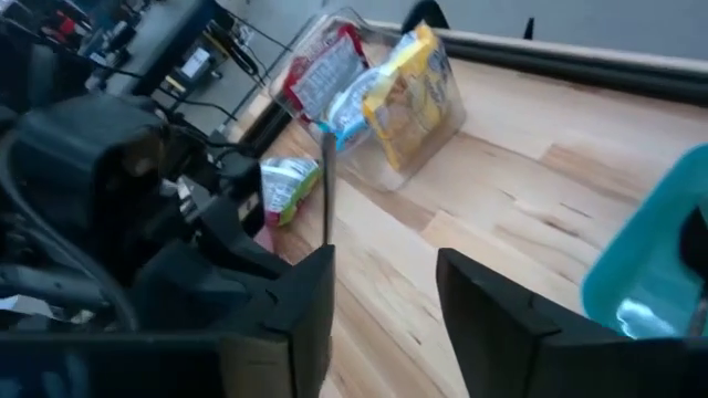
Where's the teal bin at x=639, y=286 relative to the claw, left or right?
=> Right
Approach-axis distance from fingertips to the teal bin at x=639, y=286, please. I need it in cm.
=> 12.7 cm
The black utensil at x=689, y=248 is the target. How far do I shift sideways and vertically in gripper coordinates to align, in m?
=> Right by 0.222 m, down by 0.062 m
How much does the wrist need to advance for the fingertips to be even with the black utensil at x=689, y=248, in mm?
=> 124 mm
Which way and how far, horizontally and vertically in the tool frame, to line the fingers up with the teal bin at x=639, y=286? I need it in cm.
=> Right by 19.9 cm, down by 9.5 cm
